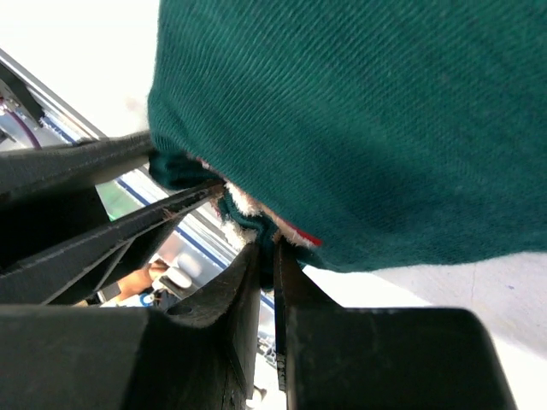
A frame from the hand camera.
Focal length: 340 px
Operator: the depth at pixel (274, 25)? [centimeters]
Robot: I'd say 6.7 cm.
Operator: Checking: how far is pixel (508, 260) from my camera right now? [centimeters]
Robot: Estimated at 8.0 cm.
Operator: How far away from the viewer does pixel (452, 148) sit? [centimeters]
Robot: 7.0 cm from the camera.
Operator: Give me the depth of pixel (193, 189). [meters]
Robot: About 0.128 m from the camera.
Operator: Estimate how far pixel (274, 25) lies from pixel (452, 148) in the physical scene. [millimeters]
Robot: About 45 mm, straight-line.
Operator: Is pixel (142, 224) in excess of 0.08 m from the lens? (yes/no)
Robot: yes
